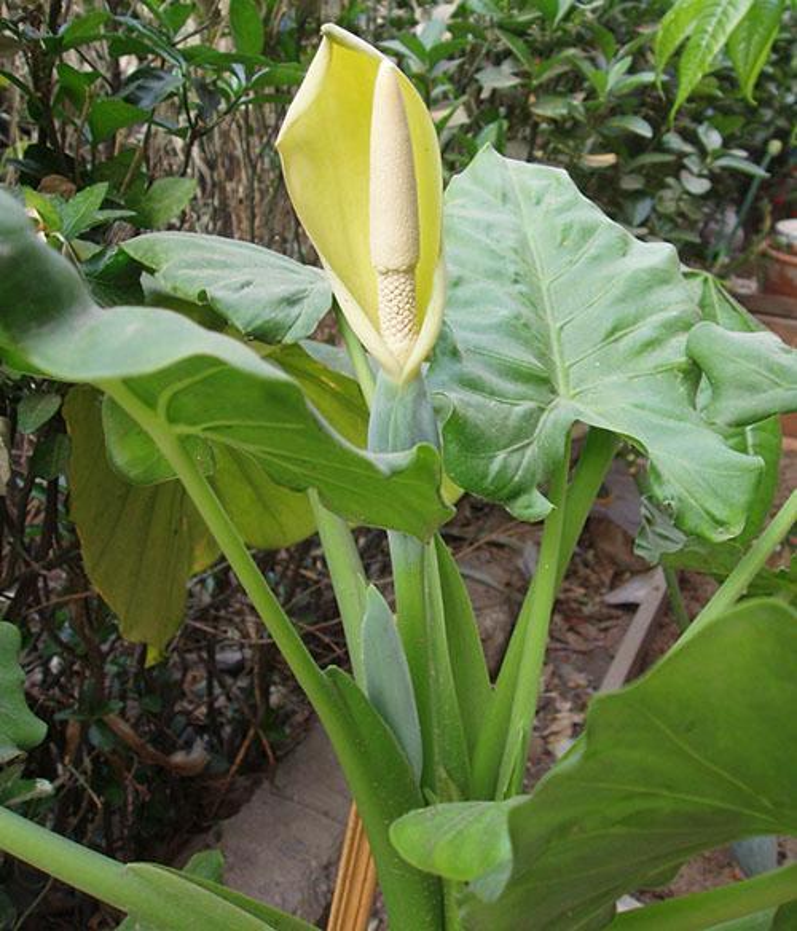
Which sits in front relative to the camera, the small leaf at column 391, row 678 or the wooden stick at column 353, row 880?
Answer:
the small leaf
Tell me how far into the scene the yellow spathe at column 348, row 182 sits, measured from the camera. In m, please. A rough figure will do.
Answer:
0.84m
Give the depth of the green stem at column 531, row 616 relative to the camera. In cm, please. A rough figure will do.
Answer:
90cm
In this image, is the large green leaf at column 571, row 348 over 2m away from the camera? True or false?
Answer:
false
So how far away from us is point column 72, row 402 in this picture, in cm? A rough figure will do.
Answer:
98cm
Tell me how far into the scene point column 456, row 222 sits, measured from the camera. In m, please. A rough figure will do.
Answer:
1.01m
